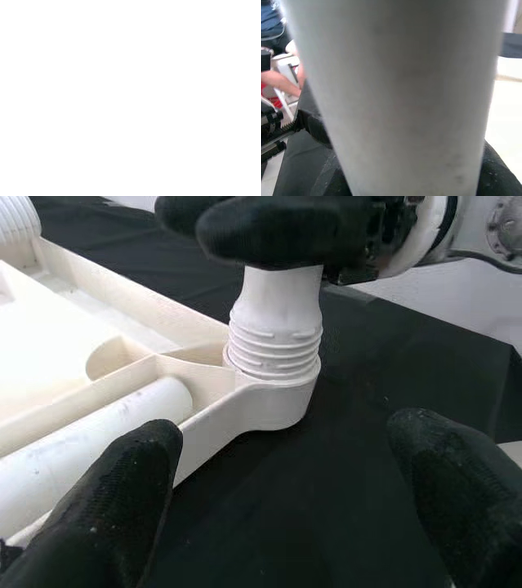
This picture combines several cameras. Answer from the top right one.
- How much further from the camera does the spot at [497, 159] appear to be than the leg at pixel [399, 94]? Round it.
- 2 cm.
- Quick one: depth of the spot at [345, 98]?
(1) 5 cm
(2) 1 cm
(3) 3 cm
(4) 2 cm
- (1)
- Need depth of the spot at [388, 175] from the camera.
(1) 2 cm
(2) 3 cm
(3) 6 cm
(4) 10 cm
- (3)
- what is distance of the spot at [479, 99] to the camera
(1) 10 cm
(2) 2 cm
(3) 5 cm
(4) 19 cm
- (3)
- Can you tell me which is farther away, the spot at [481, 10] or the spot at [498, 177]?
(1) the spot at [498, 177]
(2) the spot at [481, 10]
- (1)
- Tell me the distance between the camera and the spot at [369, 114].
(1) 3 cm
(2) 5 cm
- (2)
